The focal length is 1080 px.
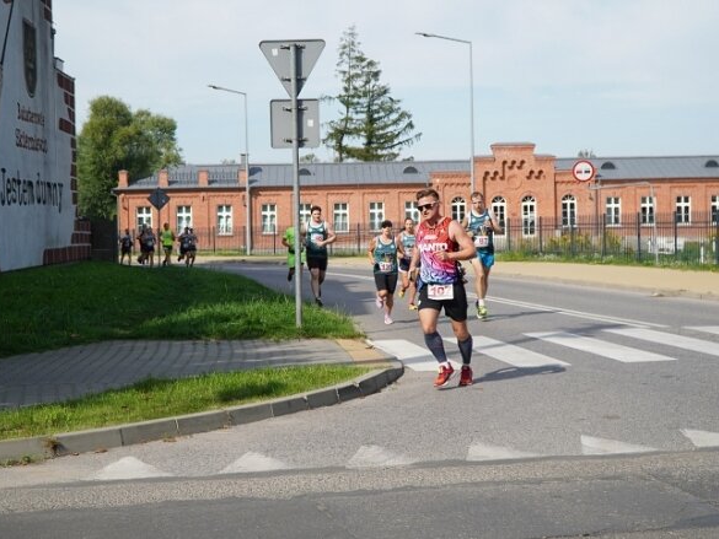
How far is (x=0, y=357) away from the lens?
40.4 feet

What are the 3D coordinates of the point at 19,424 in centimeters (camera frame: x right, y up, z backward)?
(-252, -115, -795)

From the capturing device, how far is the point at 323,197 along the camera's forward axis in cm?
7305

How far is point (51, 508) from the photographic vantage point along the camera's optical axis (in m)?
5.92

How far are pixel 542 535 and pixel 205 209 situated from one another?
68699mm

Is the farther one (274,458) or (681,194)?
(681,194)

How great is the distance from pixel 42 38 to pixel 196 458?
21.0m

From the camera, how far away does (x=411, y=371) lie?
11.4m

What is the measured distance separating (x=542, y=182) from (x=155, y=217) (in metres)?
26.0

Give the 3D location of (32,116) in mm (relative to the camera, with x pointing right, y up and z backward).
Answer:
(-7462, 3507, -24536)

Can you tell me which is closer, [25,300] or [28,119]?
[25,300]

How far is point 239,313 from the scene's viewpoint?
15.8m

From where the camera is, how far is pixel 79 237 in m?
29.6

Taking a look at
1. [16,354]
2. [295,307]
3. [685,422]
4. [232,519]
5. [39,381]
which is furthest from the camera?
[295,307]

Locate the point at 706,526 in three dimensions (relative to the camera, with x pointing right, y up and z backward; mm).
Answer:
(1658, -1229, -5162)

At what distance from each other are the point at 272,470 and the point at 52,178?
2091 cm

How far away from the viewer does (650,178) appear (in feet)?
241

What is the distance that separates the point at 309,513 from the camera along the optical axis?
18.4 feet

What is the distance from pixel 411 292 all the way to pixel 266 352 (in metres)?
8.35

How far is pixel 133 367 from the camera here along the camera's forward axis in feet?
37.6

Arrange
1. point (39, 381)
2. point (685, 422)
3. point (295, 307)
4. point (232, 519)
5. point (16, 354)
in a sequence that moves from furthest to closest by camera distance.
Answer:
1. point (295, 307)
2. point (16, 354)
3. point (39, 381)
4. point (685, 422)
5. point (232, 519)

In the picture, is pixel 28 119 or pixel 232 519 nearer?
pixel 232 519

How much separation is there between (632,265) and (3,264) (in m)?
20.7
